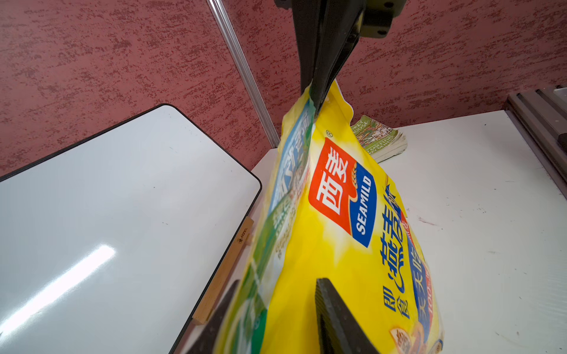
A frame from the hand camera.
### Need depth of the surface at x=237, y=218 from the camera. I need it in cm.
In this image, the depth of the surface at x=237, y=218 is roughly 43.0 cm.

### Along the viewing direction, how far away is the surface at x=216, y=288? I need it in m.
In this image, the depth of the surface at x=216, y=288 is roughly 0.326 m.

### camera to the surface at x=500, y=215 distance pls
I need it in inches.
The surface at x=500, y=215 lies at roughly 11.4 in from the camera.

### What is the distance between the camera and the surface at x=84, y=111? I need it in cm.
From where the picture was taken, the surface at x=84, y=111 is about 40.9 cm away.

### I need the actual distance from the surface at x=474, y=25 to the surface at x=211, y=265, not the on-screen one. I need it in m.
The distance from the surface at x=474, y=25 to the surface at x=211, y=265 is 0.746 m.

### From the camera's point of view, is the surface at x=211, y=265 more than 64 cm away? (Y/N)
N

